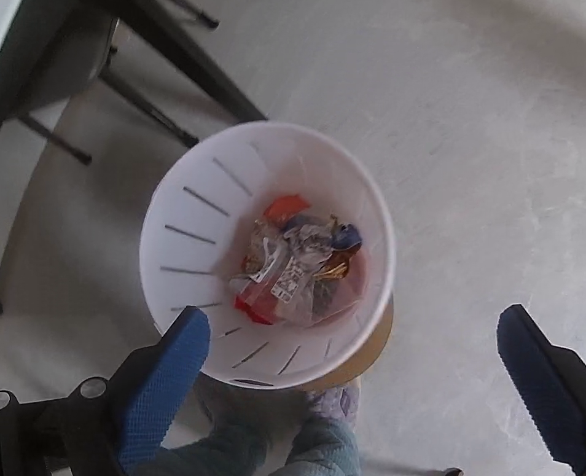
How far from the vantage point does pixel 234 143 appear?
383mm

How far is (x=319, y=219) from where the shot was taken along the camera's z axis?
0.537 metres

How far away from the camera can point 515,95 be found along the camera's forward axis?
78.5cm

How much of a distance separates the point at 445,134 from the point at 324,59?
381mm

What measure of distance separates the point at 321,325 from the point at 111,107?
103.4cm

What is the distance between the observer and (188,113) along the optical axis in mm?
1017

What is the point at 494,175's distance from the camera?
779 mm

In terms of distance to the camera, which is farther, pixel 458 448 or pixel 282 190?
pixel 458 448

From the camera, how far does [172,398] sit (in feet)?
0.309

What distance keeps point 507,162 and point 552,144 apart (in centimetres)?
14.1

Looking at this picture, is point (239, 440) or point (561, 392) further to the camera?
point (239, 440)

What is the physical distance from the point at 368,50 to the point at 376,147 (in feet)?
0.936

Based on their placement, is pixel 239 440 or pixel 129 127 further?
pixel 129 127

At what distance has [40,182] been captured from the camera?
45.87 inches

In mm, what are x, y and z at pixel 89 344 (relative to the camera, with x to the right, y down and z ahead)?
(-627, 327, 1007)

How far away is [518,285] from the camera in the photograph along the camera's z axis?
0.735m

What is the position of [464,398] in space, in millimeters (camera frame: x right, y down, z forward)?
(366, 368, 735)

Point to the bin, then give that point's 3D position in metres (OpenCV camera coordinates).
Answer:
(188, 220), at (-0.121, -0.019, 0.427)
